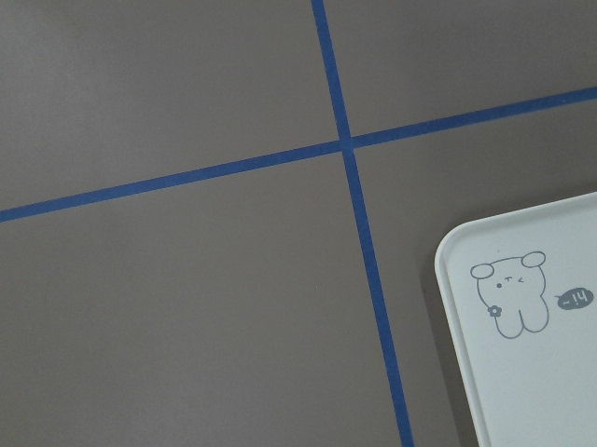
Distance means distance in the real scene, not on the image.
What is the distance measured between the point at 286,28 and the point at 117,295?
0.893 ft

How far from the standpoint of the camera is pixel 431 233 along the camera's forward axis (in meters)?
0.356

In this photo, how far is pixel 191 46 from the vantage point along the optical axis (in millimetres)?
377

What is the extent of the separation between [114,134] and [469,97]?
30.4 centimetres

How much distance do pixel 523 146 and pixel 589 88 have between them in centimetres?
7.1

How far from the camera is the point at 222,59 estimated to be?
0.375 m

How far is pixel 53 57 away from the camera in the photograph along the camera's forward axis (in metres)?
0.385

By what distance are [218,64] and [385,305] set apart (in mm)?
249

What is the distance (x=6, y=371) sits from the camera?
0.377 m

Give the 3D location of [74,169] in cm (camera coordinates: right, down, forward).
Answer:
(-19.7, -4.9, 38.0)

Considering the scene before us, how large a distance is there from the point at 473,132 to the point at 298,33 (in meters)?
0.169

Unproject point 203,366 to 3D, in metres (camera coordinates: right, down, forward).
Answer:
(-0.080, 0.118, 0.365)

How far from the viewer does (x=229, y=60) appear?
14.73 inches

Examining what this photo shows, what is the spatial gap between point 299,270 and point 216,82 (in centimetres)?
17.7

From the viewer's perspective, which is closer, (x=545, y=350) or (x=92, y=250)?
(x=545, y=350)

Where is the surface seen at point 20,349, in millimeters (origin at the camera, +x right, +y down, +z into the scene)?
(-243, 108, 377)

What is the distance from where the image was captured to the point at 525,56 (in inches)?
14.06

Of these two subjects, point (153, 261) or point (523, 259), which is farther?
point (153, 261)

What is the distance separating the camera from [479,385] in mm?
347

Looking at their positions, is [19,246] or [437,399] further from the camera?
[19,246]

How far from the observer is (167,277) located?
37.0cm
